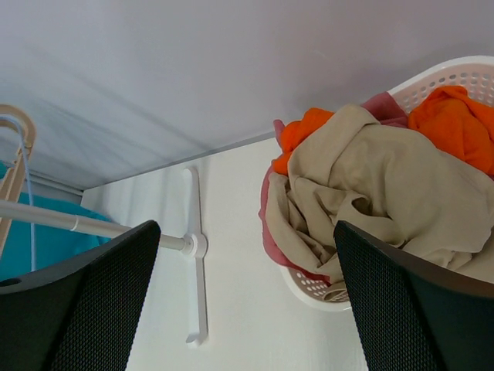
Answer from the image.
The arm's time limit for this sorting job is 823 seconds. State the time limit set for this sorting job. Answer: 823 seconds
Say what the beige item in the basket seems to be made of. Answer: Fabric
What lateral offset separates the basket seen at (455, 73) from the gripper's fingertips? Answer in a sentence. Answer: Lining my fingers up with the basket seen at (455, 73) takes a sideways move of 26.0 cm to the right.
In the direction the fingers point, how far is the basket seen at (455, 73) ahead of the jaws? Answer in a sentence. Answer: The remaining forward travel before the fingers are even with the basket seen at (455, 73) is 26.8 cm.
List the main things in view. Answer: White basket, cloths, white rack stand, black gripper fingers
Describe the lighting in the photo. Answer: Soft, fairly even indoor light
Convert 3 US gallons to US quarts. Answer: 3 US gallons is equal to 12 US quarts.
